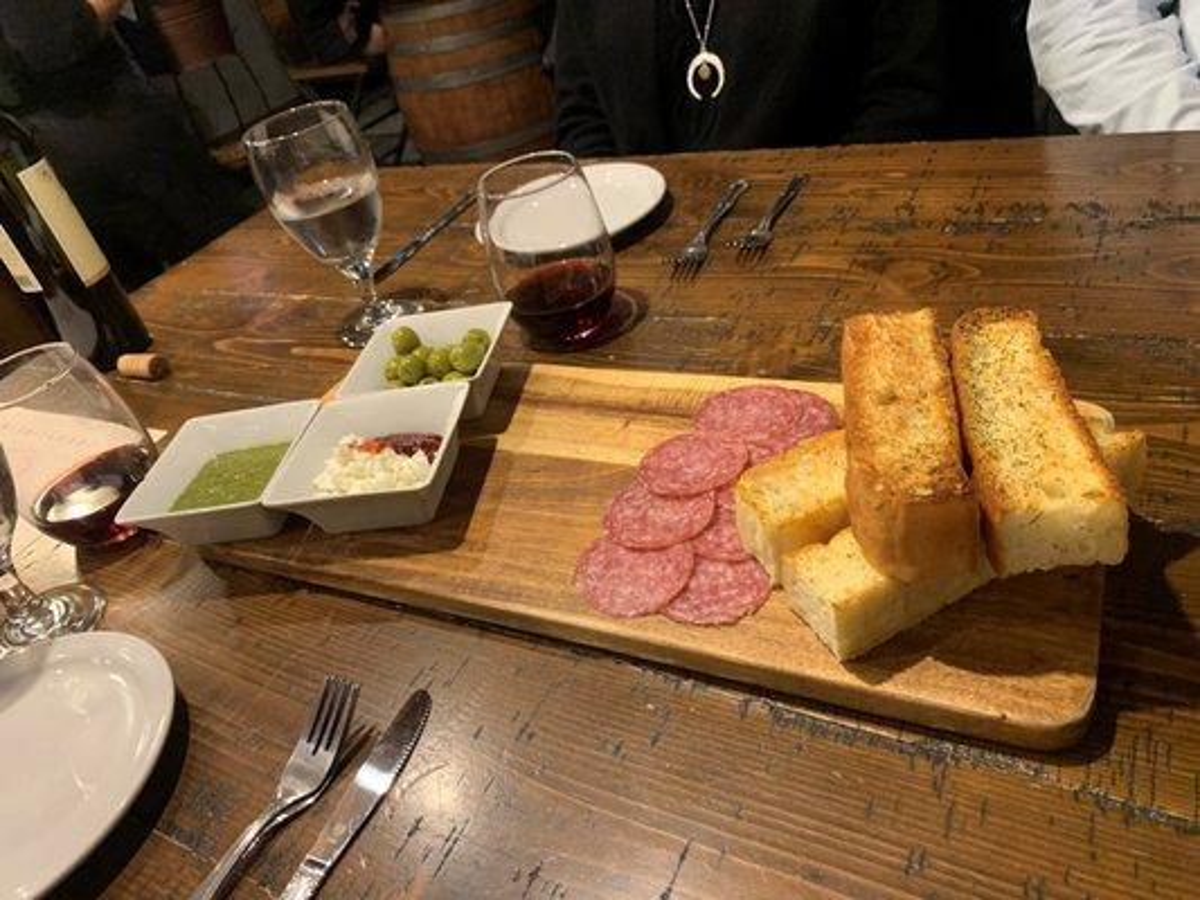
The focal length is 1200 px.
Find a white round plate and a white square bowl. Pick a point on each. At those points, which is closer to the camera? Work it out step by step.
White round plate: pixel (620, 194), depth ≈ 90.6 cm
White square bowl: pixel (370, 424), depth ≈ 68.0 cm
Depths: 68.0 < 90.6
Answer: white square bowl
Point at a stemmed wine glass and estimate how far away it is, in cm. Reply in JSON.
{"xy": [327, 199], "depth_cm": 80.2}
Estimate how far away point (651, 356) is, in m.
0.733
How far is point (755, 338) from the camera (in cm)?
71.7
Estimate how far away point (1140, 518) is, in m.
0.535
